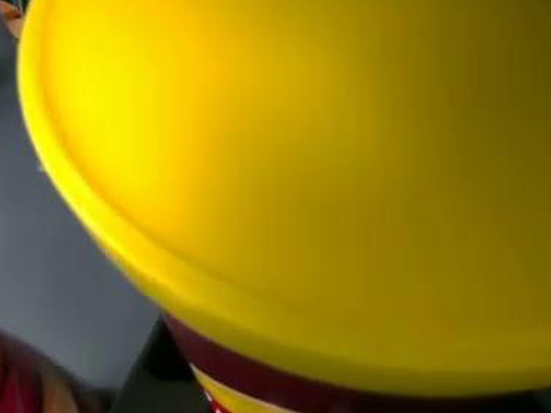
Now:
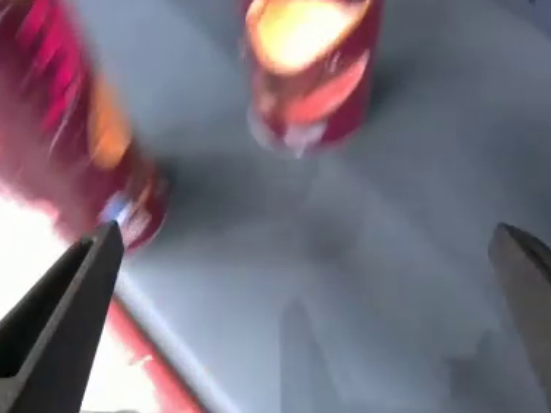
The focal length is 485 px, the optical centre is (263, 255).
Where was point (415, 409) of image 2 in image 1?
out of view
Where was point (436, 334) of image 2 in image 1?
out of view
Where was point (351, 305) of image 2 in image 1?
out of view
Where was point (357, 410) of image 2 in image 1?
out of view
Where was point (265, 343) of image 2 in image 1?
out of view
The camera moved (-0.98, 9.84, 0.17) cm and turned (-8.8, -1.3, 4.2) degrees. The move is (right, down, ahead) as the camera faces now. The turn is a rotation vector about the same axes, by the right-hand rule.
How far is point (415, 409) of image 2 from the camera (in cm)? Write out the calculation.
In image 1: out of view, so can't triangulate
Depth ≈ 21.5 cm
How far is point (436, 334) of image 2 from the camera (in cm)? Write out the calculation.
In image 1: out of view, so can't triangulate
Depth ≈ 22.8 cm
